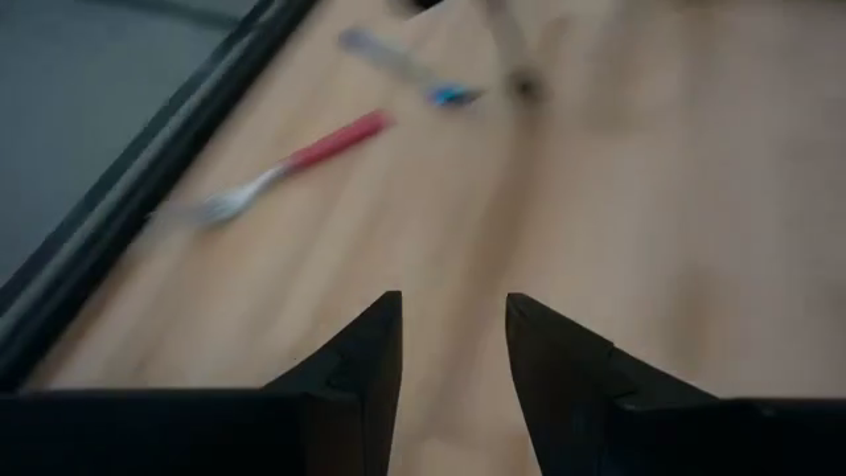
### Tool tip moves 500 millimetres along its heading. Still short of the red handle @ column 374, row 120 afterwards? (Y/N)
N.

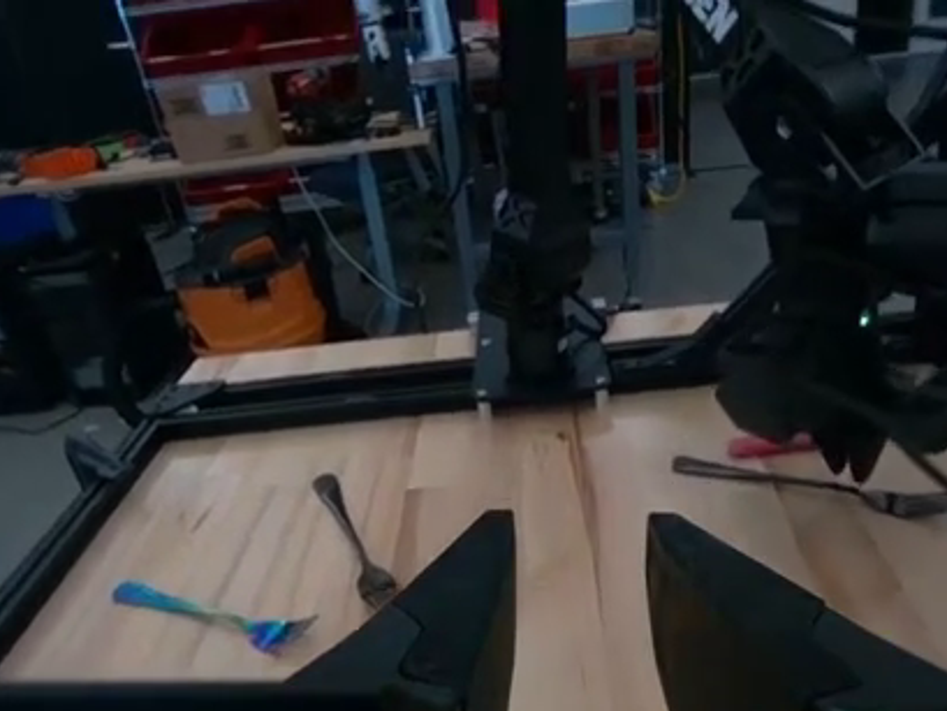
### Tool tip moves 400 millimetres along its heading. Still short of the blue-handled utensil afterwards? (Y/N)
N.

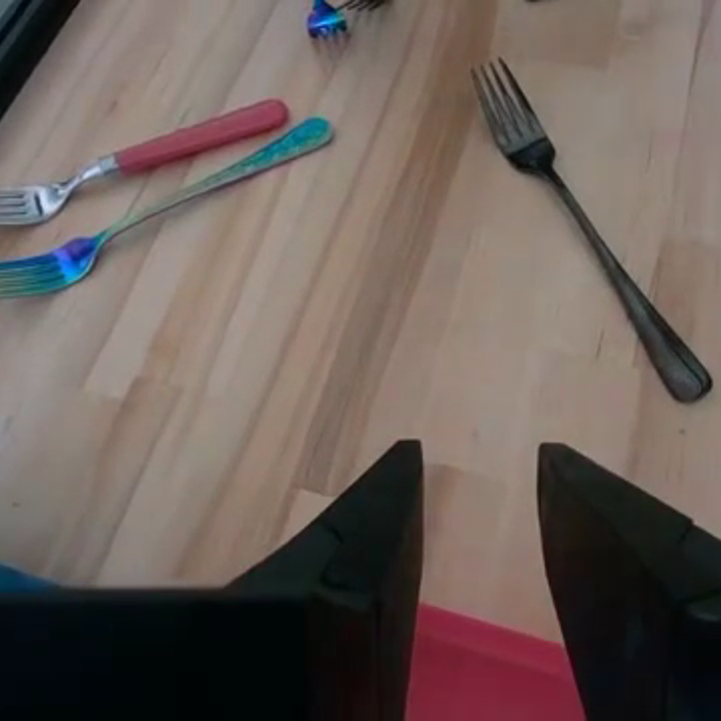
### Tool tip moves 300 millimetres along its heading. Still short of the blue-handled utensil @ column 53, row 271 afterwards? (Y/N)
N.

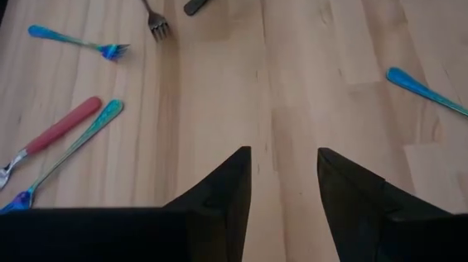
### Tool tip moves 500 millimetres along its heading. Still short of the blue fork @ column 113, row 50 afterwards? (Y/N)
N.

